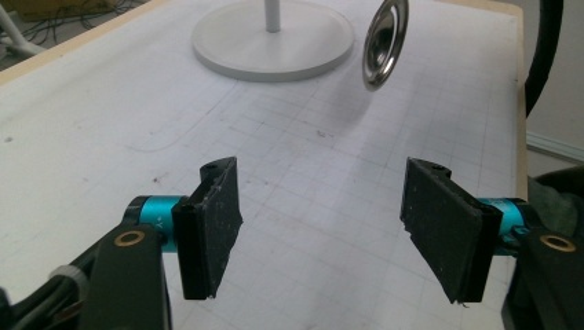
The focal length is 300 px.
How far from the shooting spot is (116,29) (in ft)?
1.360

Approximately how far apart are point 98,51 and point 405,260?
41.9 cm

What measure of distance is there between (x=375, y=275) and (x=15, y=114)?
36.1 centimetres

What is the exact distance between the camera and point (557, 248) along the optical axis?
0.209ft

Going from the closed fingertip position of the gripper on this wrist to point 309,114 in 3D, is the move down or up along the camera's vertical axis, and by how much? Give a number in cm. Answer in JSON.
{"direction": "up", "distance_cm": 5.6}

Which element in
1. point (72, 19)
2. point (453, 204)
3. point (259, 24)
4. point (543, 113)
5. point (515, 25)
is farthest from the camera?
point (72, 19)

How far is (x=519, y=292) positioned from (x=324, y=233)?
14.7cm

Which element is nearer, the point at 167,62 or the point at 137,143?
the point at 137,143

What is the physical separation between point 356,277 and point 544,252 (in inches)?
5.44

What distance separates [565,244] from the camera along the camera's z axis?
0.065 metres

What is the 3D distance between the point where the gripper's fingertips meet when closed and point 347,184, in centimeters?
12.9

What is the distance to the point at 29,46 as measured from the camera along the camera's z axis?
147.6cm

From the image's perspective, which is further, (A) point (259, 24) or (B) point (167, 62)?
(A) point (259, 24)

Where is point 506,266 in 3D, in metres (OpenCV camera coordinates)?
(0.141, 0.067, 0.195)

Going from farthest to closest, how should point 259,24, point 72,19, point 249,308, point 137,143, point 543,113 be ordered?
point 72,19, point 543,113, point 259,24, point 137,143, point 249,308

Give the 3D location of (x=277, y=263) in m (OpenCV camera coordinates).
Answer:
(-0.010, 0.065, 0.195)

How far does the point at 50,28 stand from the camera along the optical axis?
172.7 cm

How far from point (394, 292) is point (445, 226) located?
0.120 meters

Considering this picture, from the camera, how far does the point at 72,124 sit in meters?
0.284

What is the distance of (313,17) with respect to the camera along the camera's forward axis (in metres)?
0.410

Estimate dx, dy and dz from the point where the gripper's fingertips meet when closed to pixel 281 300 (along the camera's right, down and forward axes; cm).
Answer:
(-1.6, 7.5, 6.6)

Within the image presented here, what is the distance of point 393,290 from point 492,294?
6.1 cm

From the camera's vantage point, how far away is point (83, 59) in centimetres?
36.2

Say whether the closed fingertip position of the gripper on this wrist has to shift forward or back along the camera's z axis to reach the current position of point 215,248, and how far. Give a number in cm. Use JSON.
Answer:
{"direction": "back", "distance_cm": 3.4}

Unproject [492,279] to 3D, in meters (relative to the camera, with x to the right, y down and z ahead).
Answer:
(0.127, 0.074, 0.189)

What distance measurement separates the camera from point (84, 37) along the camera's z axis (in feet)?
1.308

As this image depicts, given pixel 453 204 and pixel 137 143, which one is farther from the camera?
pixel 137 143
